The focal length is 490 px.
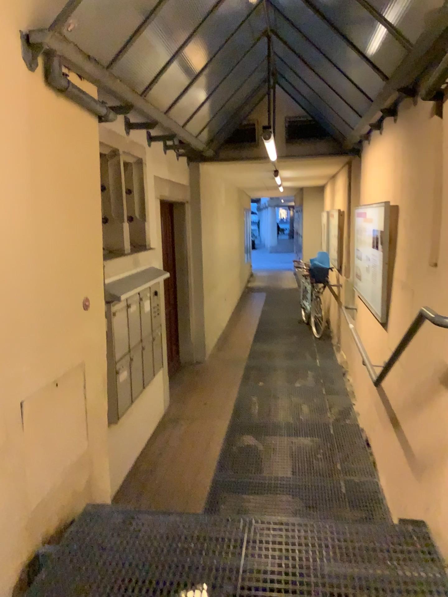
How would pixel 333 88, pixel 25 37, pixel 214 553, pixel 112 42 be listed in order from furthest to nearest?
pixel 333 88
pixel 112 42
pixel 214 553
pixel 25 37

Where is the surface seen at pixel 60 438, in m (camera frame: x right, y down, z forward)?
(-0.78, 0.71, 2.38)

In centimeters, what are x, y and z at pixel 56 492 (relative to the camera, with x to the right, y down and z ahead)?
(-79, 95, 234)

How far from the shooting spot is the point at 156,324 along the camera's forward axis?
447 centimetres

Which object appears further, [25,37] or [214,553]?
[214,553]

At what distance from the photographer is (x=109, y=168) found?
3.89 m

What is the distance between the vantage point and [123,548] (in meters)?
2.13

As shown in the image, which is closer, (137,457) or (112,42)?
(112,42)

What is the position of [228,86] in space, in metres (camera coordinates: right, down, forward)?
(0.05, -1.85, 4.44)

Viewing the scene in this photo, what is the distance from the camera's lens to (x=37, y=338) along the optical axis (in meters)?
2.14

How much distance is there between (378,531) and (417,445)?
64 cm

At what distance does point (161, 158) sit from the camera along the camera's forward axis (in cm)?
469

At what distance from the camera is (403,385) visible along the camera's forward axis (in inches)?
116

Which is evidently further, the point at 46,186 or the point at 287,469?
the point at 287,469

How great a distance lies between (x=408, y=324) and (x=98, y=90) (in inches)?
84.9

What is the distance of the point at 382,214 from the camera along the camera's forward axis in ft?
12.1

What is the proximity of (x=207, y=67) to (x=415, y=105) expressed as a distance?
5.40 ft

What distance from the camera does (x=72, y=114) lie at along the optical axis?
2455 millimetres

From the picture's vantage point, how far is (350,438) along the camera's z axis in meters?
4.23

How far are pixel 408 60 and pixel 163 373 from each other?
3.45m

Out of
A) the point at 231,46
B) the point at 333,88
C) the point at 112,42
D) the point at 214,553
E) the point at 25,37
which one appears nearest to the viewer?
the point at 25,37

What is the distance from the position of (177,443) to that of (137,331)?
3.58 feet

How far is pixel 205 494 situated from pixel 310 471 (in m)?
0.84
